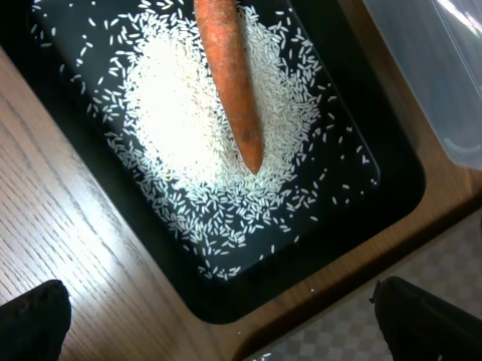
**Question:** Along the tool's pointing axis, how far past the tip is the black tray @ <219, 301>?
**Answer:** 0.113 metres

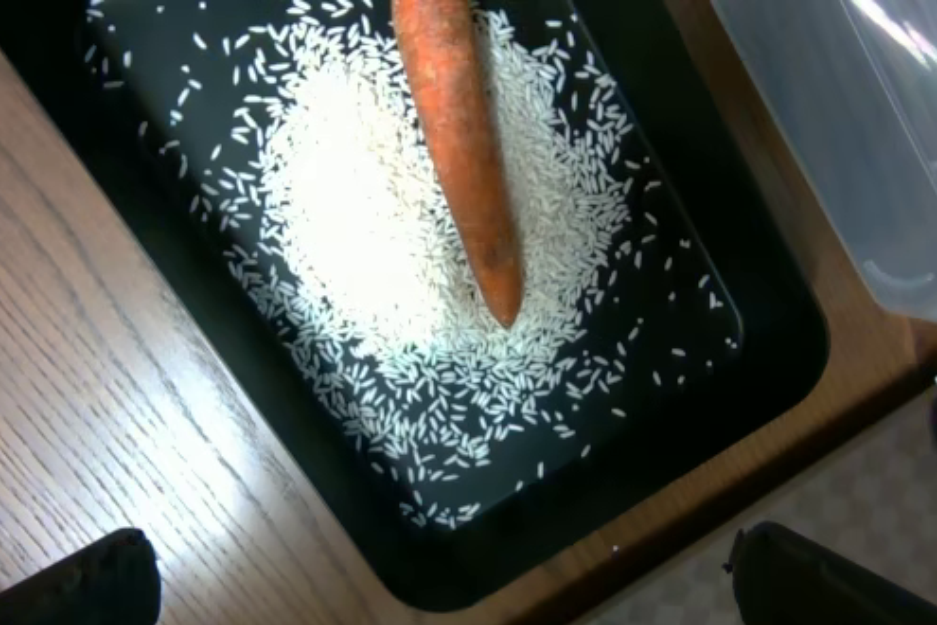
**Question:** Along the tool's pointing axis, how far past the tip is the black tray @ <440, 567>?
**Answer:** 0.114 metres

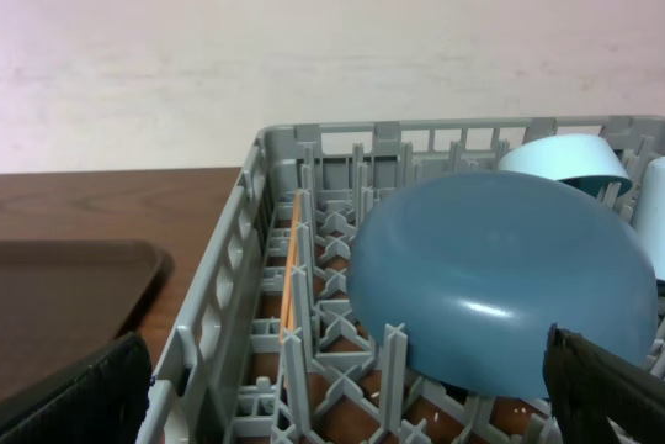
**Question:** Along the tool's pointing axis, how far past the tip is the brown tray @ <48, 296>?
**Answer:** 0.227 metres

